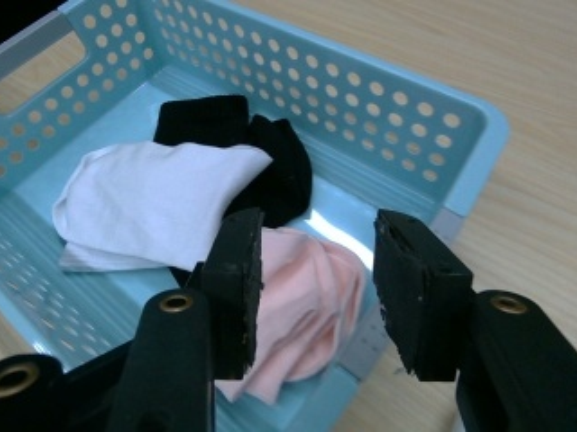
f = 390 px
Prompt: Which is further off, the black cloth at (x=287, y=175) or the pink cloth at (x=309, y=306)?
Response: the black cloth

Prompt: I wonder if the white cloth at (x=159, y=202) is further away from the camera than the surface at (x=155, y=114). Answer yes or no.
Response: no

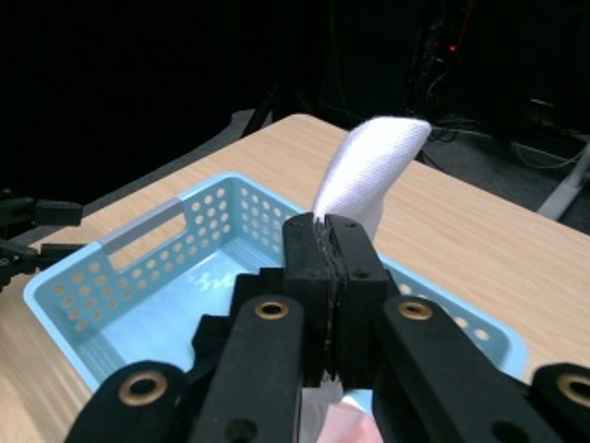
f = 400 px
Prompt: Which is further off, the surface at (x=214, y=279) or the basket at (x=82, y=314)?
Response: the surface at (x=214, y=279)

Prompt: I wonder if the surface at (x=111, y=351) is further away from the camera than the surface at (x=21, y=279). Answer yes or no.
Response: no

